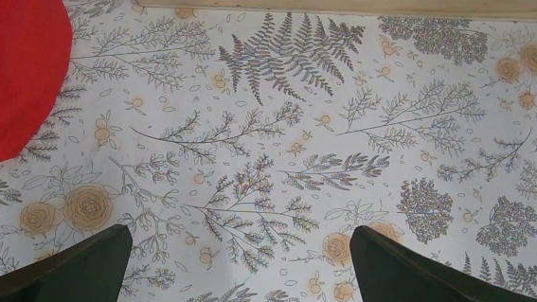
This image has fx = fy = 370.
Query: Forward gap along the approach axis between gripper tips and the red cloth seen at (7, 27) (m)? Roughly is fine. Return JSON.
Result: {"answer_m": 0.21}
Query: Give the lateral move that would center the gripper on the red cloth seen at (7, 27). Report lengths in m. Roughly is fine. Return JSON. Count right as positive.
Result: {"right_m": -0.19}
